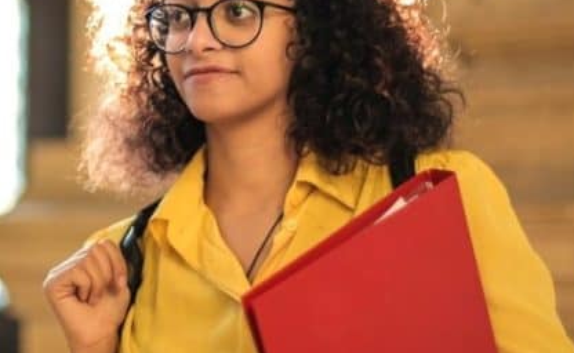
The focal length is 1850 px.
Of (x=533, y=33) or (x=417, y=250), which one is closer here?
(x=417, y=250)

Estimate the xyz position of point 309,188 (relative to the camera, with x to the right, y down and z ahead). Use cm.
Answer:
(3, 1, 227)

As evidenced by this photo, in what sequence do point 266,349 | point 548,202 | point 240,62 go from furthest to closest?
1. point 548,202
2. point 240,62
3. point 266,349

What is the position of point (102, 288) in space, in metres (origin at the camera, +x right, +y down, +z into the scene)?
(-0.22, 0.14, 2.21)

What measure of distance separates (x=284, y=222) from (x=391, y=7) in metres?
0.36

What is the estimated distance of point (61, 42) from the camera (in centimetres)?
972

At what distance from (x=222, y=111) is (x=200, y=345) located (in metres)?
0.28

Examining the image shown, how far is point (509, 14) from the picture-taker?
386 centimetres

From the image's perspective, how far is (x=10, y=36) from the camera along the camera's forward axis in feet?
31.6

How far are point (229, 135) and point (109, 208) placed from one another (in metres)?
2.71

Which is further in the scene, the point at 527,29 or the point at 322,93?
the point at 527,29

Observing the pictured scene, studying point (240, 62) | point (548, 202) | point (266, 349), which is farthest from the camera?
point (548, 202)

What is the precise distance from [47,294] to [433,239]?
20.4 inches

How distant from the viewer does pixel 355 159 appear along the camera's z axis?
226cm

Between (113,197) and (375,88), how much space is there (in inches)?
111

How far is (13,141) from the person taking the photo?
9.56 metres

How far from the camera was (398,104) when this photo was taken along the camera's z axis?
2.29 m

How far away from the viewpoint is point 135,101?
2536mm

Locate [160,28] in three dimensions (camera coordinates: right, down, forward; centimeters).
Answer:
(-16, -19, 230)

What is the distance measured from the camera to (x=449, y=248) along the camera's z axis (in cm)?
195

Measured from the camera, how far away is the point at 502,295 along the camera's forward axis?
2.08 meters

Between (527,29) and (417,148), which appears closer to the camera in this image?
(417,148)

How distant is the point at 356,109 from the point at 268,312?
0.46m
